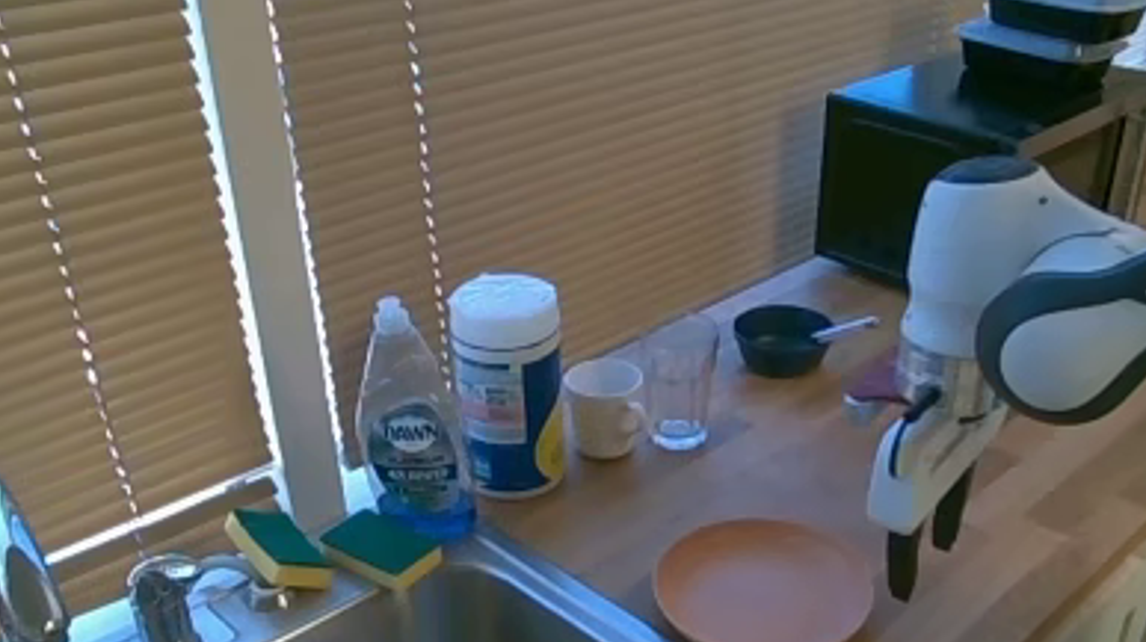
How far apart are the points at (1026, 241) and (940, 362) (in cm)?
10.4
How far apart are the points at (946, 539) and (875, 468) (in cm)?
19.4
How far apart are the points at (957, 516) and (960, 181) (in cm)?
31.8
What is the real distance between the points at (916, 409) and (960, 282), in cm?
9.5
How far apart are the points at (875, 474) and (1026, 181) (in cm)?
22.8
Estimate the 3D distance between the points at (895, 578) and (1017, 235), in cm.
29.7
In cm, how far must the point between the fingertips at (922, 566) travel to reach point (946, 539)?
4.0
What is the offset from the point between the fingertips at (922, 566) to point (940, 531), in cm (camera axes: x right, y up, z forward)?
2.1, 2.8, 2.2
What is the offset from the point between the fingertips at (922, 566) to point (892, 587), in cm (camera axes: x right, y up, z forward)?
-3.3, -1.3, -3.5
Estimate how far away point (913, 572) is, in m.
0.94
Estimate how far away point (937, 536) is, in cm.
102.3
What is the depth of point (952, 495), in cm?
99.6
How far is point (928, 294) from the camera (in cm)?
84.2
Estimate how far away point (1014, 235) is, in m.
0.80
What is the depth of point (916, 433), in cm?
85.2
